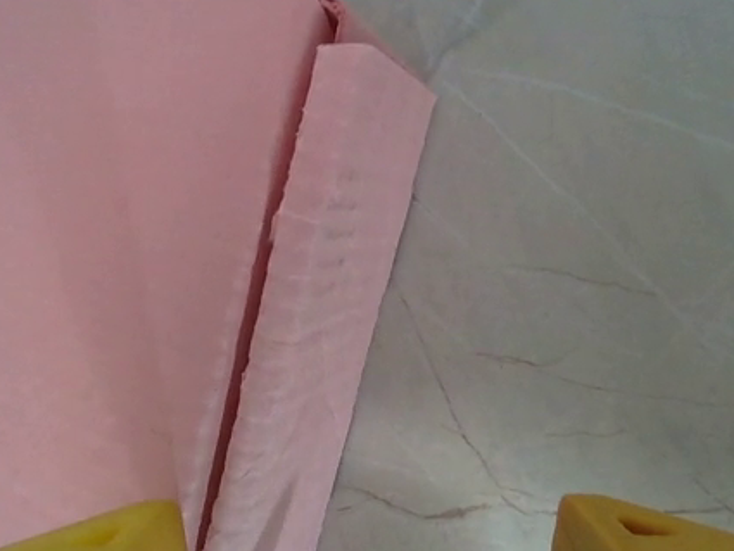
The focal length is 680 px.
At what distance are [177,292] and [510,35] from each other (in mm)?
73

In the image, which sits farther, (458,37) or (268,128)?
(458,37)

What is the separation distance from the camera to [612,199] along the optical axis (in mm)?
115

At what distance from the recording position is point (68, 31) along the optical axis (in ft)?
0.338

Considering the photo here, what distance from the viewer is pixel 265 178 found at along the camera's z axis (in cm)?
9.1

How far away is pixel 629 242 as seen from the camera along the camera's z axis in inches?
4.52

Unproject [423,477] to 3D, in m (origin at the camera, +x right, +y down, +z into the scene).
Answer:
(0.011, 0.039, 0.131)

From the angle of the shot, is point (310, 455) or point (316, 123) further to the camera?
point (310, 455)

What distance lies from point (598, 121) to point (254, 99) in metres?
0.060

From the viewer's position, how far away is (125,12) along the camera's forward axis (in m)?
0.099

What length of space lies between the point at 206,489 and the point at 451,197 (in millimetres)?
66

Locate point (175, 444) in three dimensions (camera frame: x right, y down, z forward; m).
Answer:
(-0.027, 0.024, 0.097)

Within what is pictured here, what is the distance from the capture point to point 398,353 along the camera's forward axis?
132 millimetres

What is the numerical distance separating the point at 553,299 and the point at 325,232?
48mm

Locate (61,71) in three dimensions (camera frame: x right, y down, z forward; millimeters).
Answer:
(-47, -31, 104)

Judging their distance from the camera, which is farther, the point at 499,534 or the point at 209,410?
the point at 499,534

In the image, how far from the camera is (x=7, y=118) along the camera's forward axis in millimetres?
108

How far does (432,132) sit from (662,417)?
0.210 feet

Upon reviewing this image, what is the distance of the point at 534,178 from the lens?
0.394 ft

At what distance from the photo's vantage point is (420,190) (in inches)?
5.06

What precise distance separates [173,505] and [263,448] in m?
0.014
